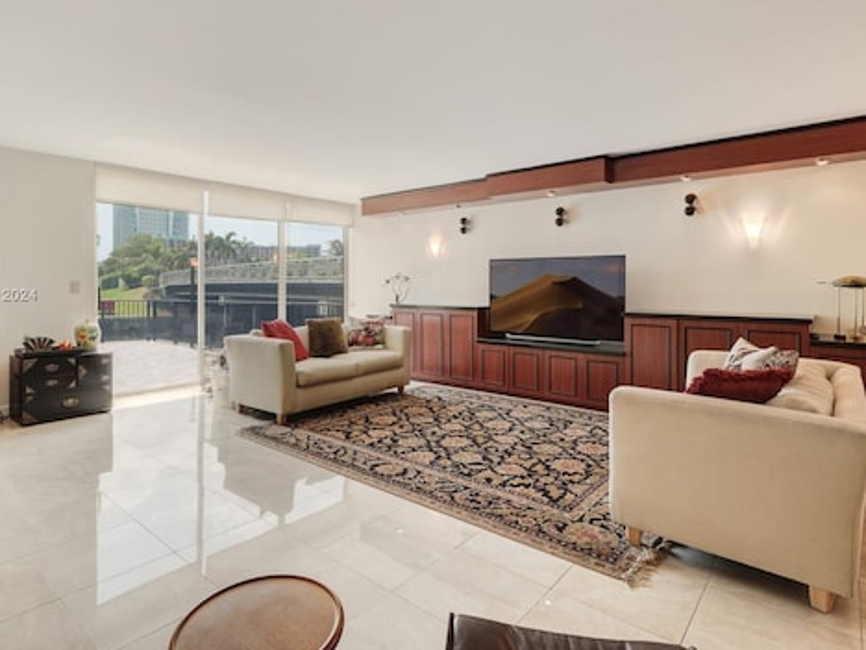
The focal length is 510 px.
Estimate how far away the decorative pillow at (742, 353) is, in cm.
309.2
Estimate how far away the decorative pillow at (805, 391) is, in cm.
231.2
